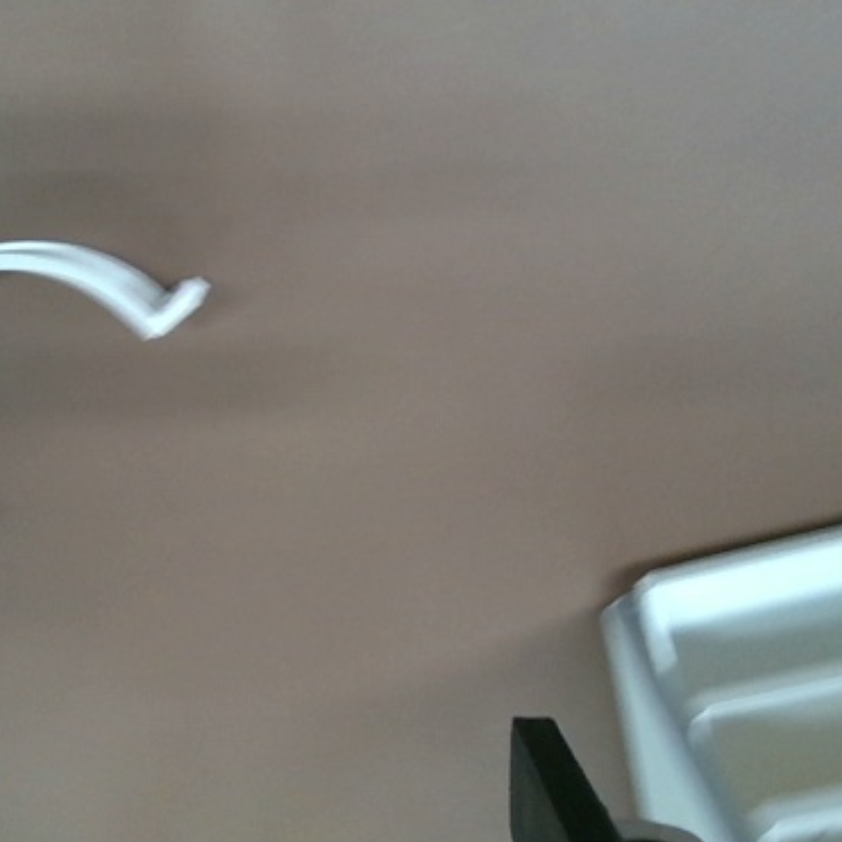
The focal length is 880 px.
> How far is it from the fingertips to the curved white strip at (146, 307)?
269 millimeters
